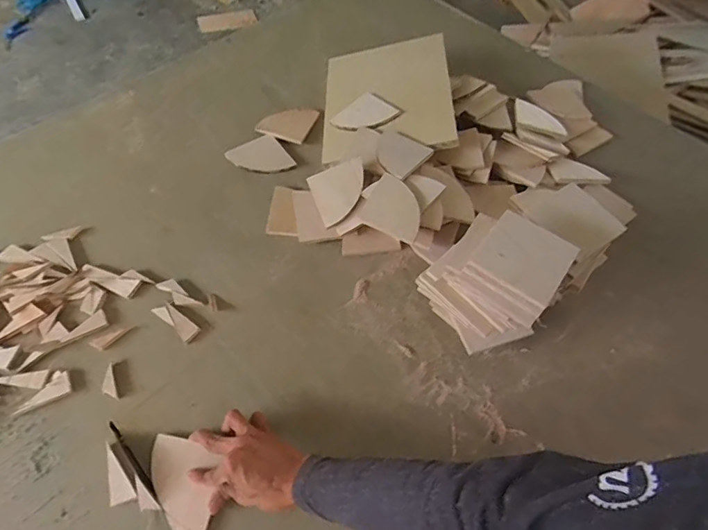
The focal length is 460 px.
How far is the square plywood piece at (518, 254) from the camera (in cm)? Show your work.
Endpoints: (487, 235), (562, 280)
Physical size: about 10.6 cm
Size in pixels = sqrt((562 - 487)^2 + (280 - 235)^2) = 87 px
Distance = focal length * physical size / size in pixels = 460 * 10.6 / 87 = 56.0 cm
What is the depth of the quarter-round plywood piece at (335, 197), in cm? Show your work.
Endpoints: (311, 193), (363, 171)
Physical size: about 9.6 cm
Size in pixels = sqrt((363 - 311)^2 + (193 - 171)^2) = 56 px
Distance = focal length * physical size / size in pixels = 460 * 9.6 / 56 = 78.9 cm
